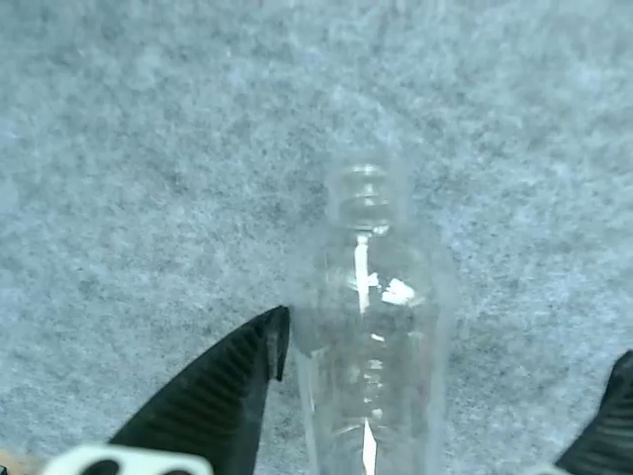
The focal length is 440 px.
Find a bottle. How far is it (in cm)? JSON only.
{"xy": [372, 319], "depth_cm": 13.0}
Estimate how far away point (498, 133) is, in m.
0.11
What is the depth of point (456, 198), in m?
0.12
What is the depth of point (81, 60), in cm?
11.5
